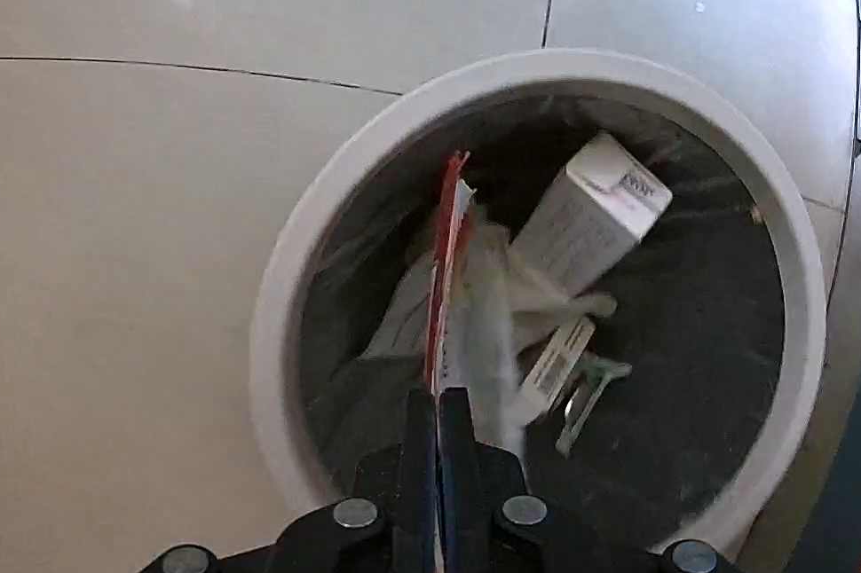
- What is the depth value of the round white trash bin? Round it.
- 20 centimetres
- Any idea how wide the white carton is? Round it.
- 5 centimetres
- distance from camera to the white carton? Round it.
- 24 centimetres
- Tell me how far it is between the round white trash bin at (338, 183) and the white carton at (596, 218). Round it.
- 12 centimetres
